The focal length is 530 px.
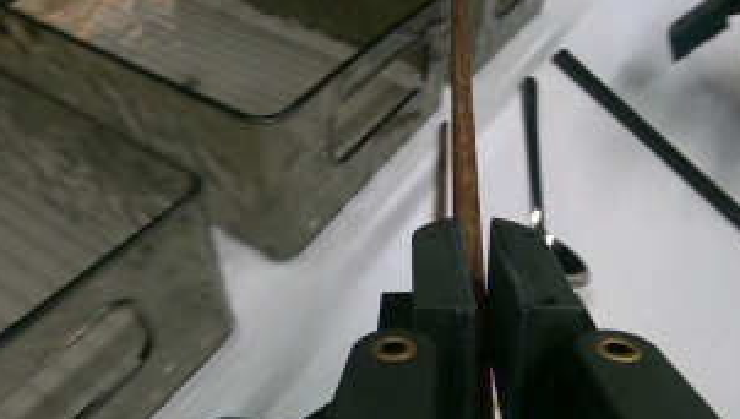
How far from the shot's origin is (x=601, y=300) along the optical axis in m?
0.224

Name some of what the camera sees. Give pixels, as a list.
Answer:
- thin brown wooden chopstick (469, 121)

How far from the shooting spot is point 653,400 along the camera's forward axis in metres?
0.056

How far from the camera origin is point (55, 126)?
0.640ft

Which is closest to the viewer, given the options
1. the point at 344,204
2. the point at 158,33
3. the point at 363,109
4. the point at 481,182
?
the point at 363,109

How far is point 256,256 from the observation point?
237 mm

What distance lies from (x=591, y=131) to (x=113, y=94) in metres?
0.250

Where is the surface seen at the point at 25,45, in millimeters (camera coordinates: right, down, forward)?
(-139, -66, 232)

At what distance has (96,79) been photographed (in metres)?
0.217

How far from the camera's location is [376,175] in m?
0.276

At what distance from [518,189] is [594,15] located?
9.05 inches

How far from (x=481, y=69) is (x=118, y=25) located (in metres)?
0.238

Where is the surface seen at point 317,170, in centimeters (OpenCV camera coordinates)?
(-2.1, -1.6, 21.8)

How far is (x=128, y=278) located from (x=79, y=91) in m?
0.123

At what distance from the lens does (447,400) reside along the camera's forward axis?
0.249 ft

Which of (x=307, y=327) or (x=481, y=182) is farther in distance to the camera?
(x=481, y=182)

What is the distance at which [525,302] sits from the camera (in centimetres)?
7.4

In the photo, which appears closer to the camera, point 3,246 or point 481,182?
point 3,246
